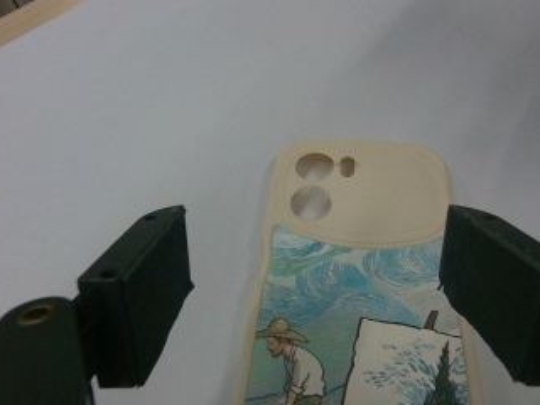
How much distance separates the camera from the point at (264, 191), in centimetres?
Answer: 18.7 cm
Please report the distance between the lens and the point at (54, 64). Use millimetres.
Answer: 270 mm
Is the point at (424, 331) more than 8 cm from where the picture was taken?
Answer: yes
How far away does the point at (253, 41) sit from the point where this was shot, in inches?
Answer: 10.5 in
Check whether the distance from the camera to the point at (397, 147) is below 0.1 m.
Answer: no
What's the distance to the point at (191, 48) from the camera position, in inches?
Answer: 10.6 in
